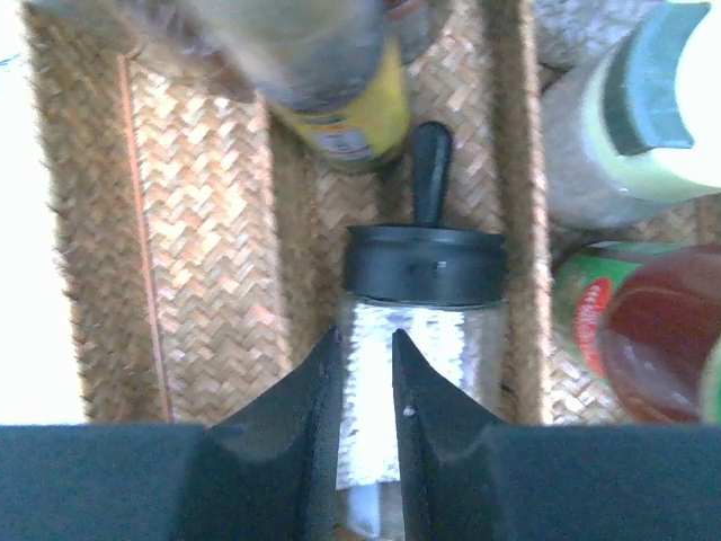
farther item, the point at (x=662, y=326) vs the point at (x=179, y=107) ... the point at (x=179, y=107)
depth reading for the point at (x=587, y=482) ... 31 millimetres
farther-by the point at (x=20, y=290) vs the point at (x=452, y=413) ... 161 millimetres
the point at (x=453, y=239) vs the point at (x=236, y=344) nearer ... the point at (x=453, y=239)
